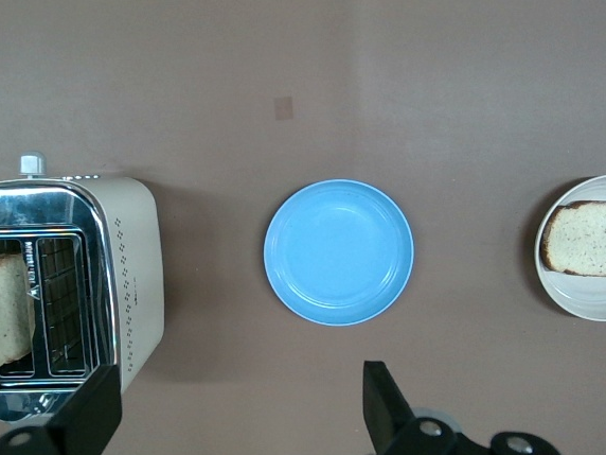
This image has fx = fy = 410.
In the eye-in-hand camera, how far vertically is the toaster from the gripper's approach line? Measure in inches.
up: 1.2 in
What forward distance along the gripper's axis separates the fingertips from the blue plate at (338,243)? Measure in inches.
15.7 in
How far to the side of the end effector does the toaster lie? Measure in inches.
left: 6.6 in
Q: lateral offset of the blue plate from the end effector's fingertips. Measure in inches.
right: 4.0 in
If we only count the gripper's forward direction, how far is the toaster from the fingertips? Measure in inches.
8.9 in
